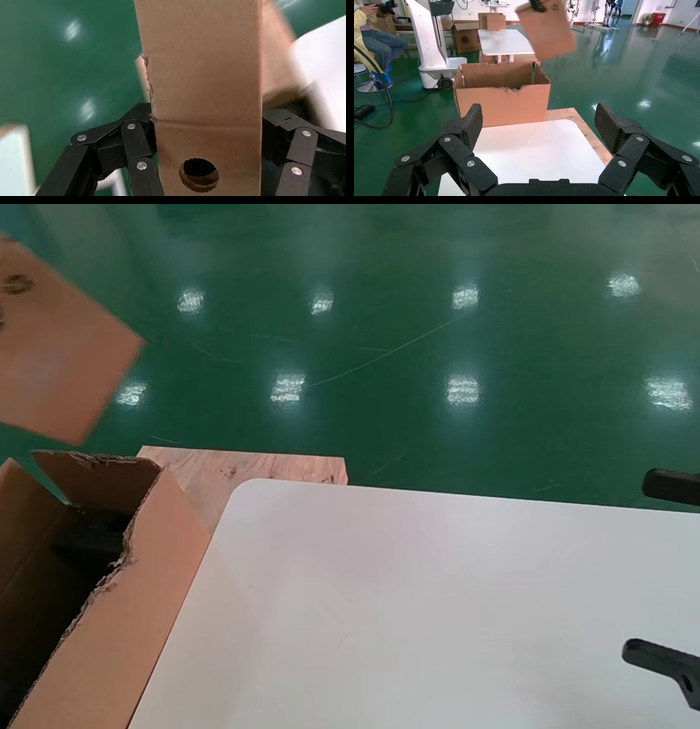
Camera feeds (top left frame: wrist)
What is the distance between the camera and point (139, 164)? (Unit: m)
roughly 0.100 metres
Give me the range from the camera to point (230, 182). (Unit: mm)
roughly 133 millimetres
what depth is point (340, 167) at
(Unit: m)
roughly 0.108 metres
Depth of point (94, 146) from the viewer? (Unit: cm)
roughly 11.8 centimetres
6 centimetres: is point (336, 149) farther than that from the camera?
yes
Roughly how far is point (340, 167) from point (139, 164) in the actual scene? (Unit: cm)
roughly 8.8 centimetres
